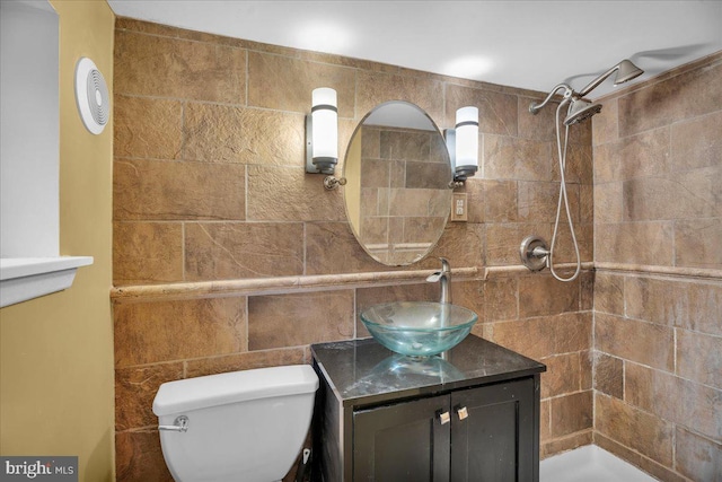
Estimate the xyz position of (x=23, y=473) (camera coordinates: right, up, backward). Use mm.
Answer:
(-743, -511, -780)

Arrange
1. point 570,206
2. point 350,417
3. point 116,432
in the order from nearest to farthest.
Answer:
point 350,417 < point 116,432 < point 570,206

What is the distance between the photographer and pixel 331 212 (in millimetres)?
1621

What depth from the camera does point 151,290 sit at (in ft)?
4.48

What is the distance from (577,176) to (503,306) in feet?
3.05

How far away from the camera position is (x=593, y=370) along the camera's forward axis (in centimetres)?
218

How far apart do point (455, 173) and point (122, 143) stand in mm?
1479

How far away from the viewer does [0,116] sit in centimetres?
87

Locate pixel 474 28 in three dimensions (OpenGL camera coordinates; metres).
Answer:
(0.46, 0.87, -1.45)

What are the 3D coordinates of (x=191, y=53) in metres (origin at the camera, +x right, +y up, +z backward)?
(-0.69, 0.76, -1.44)

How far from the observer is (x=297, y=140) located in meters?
1.57

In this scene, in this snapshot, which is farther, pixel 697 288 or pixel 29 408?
pixel 697 288

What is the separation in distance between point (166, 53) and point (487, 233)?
5.59ft

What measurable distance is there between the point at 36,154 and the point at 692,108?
2.62m

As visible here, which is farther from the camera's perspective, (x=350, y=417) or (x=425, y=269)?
(x=425, y=269)

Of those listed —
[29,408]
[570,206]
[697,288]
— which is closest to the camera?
[29,408]

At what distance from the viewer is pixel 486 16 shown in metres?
1.37

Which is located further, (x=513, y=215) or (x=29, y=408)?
(x=513, y=215)

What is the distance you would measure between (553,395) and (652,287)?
2.63 ft

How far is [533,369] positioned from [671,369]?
108 centimetres

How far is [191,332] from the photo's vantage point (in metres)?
1.43

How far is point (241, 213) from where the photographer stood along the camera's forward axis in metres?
1.49

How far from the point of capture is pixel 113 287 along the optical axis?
1.33 m
